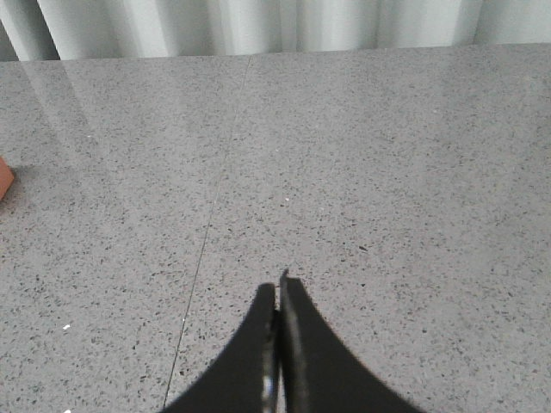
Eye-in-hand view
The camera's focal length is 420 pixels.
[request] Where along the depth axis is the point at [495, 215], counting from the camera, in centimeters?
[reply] 33.7 cm
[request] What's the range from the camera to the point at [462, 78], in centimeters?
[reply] 50.4 cm
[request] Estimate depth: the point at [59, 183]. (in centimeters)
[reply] 40.0 cm
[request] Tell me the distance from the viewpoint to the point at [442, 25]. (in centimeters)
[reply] 56.8 cm
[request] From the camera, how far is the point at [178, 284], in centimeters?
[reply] 30.5 cm
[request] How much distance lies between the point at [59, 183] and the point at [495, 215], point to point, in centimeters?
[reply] 38.1 cm
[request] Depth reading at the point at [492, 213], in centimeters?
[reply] 33.9 cm
